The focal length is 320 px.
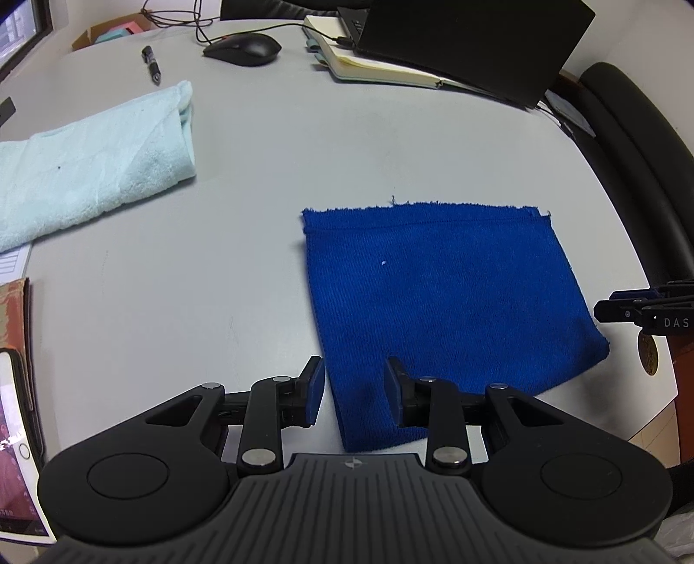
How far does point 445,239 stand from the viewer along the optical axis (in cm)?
25.6

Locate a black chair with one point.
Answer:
[641,143]

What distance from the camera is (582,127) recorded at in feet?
4.60

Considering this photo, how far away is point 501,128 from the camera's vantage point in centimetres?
37.4

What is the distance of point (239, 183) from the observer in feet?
0.79

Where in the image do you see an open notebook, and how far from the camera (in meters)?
(382,70), 0.334 meters

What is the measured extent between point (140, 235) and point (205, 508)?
0.726 ft

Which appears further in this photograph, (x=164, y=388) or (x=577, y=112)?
(x=577, y=112)

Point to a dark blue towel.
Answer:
(446, 299)

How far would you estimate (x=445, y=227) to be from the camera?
261 millimetres

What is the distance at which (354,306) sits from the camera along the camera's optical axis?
8.35 inches

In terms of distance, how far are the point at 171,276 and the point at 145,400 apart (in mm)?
84

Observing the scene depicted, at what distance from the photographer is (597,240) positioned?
1.064 feet

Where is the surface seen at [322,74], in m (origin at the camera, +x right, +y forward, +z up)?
(-0.040, 0.338, 0.259)

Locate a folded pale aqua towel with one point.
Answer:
(87, 156)

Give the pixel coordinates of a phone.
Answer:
[15,438]

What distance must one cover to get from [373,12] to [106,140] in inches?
12.38

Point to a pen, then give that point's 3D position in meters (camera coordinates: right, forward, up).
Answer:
(152, 65), at (-0.263, 0.286, 0.286)

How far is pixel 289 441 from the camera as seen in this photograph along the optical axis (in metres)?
0.17

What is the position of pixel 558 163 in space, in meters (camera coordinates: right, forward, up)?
(0.292, 0.378, 0.176)

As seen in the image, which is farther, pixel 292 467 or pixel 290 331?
pixel 290 331

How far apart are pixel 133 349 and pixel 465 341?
224 mm

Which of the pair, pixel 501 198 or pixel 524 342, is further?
pixel 501 198
